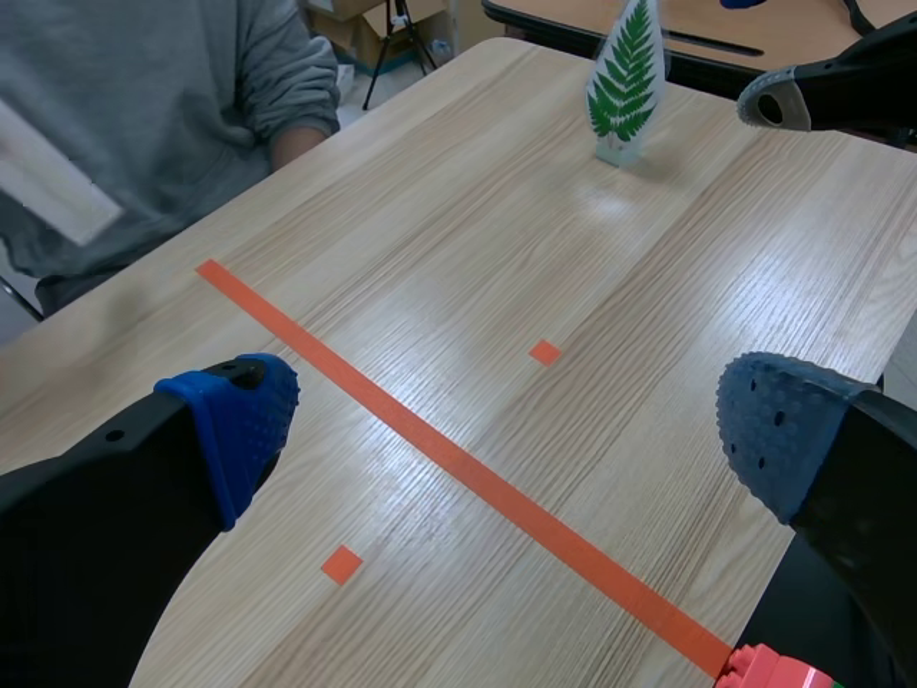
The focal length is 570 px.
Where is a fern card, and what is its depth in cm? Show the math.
Position in the image: (626, 72)
Edge pixels: (593, 68), (664, 93)
Size in the image = sqrt((664 - 593)^2 + (93 - 68)^2) = 75 px
True size ≈ 7.6 cm
Distance = focal length * true size / size in the image = 570 * 7.6 / 75 = 57.8 cm
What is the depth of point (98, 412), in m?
0.456
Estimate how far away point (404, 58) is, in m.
2.494
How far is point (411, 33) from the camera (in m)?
2.208
